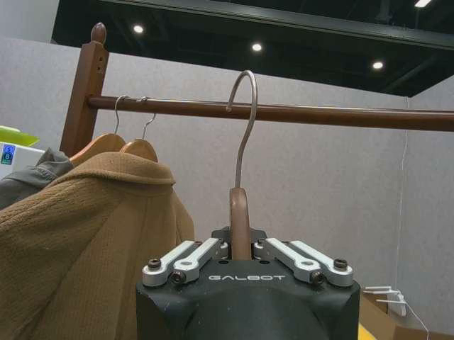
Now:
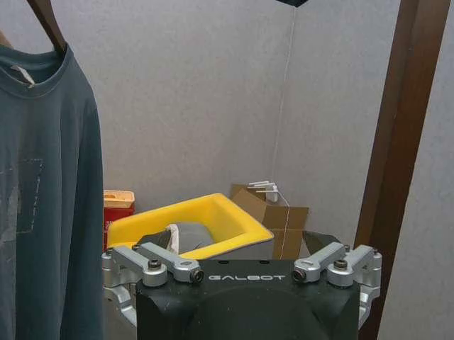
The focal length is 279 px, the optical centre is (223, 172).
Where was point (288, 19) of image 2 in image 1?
hidden
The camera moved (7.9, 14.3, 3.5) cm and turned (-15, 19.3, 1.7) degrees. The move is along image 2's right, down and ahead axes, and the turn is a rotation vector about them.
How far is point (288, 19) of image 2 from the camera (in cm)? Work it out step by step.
Match in image 1: hidden, so can't triangulate
Depth by eye ≈ 146.0 cm
